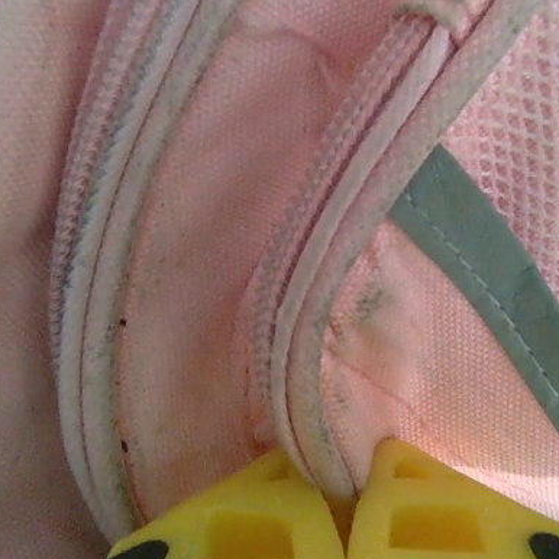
> What planar move lines the claw up with the bag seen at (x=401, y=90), no forward motion, in cm? Digits only. Count left and up as positive.
-0.6, 6.1
